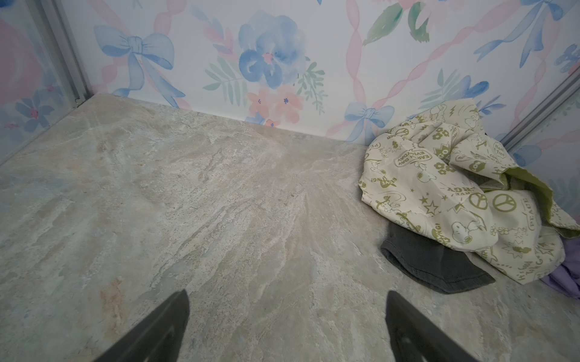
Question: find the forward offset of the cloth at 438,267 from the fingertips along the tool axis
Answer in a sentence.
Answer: I'd say 17.2cm.

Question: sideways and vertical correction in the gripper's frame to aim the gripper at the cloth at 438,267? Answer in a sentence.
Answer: It's 24.8cm right and 16.6cm down.

